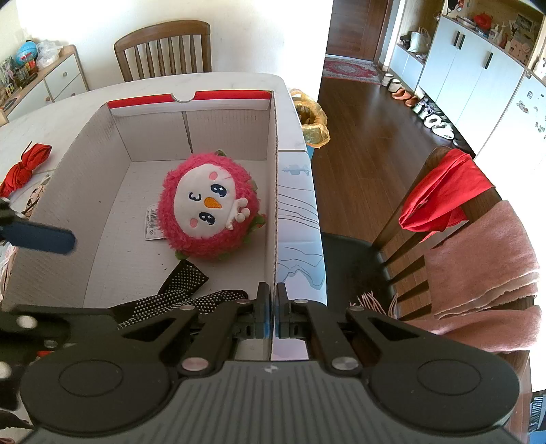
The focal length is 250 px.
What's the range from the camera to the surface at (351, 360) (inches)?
approximately 2.2 inches

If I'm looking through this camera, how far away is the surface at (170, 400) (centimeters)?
approximately 4.2 centimeters

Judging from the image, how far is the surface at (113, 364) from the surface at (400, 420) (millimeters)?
approximately 68 millimeters

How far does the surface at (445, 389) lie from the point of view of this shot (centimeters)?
approximately 3.9 centimeters

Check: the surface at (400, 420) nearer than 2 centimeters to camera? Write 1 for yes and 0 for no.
0

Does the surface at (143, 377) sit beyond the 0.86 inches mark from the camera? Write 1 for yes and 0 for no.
1

